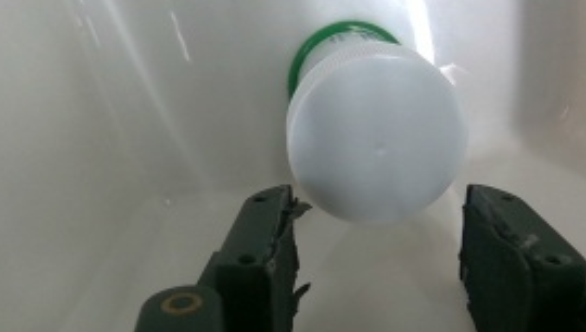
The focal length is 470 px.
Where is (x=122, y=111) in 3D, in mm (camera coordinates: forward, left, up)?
(157, 53, 17)

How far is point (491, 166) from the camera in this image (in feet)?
0.513

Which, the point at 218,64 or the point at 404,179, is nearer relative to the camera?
the point at 404,179

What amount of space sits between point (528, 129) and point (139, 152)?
13.2cm

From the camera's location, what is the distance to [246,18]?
5.74 inches

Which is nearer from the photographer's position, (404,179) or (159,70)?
(404,179)

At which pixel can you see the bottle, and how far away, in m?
[376,135], 0.086 m

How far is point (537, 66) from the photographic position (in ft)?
0.490

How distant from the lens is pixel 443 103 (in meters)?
0.085

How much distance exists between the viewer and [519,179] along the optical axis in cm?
14.8

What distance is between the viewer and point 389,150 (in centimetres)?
8.6

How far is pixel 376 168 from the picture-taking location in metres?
0.086

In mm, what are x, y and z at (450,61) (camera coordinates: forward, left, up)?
(149, -51, 33)

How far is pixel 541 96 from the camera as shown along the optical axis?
0.153m

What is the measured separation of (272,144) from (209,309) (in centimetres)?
9.6

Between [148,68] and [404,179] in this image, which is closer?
[404,179]

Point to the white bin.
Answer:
[46,103]

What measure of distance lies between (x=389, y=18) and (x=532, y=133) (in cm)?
6.5

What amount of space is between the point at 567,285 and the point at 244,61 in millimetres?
112
